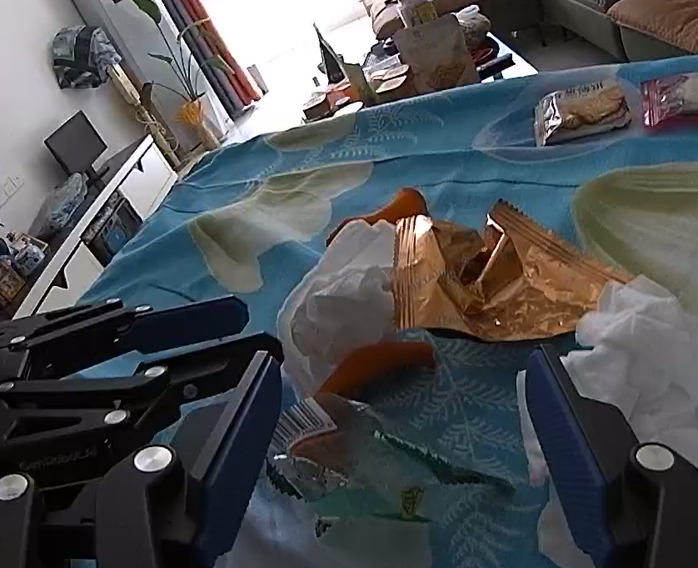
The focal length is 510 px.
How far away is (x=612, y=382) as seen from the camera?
0.129 meters

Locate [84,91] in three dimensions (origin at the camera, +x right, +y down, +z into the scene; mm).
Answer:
(-1781, -1207, 2882)

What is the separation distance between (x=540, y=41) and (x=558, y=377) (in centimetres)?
252.7

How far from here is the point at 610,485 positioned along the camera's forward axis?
0.070 metres

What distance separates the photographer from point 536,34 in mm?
2155

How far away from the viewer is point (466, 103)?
0.361m

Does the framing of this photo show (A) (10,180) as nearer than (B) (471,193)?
No

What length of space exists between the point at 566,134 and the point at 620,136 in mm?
34

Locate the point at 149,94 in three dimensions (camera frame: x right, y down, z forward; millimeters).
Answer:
(-1376, -1233, 3103)

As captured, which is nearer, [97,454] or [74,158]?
[97,454]

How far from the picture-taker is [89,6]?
9.404 feet

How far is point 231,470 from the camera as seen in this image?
0.288ft

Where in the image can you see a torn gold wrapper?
[498,283]

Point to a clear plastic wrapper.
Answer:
(365,470)

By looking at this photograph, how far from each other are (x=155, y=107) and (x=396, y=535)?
3561mm

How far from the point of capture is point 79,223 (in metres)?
2.141

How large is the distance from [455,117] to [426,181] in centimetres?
7.9

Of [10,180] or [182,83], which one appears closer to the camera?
[10,180]

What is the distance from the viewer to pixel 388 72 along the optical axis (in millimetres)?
1122
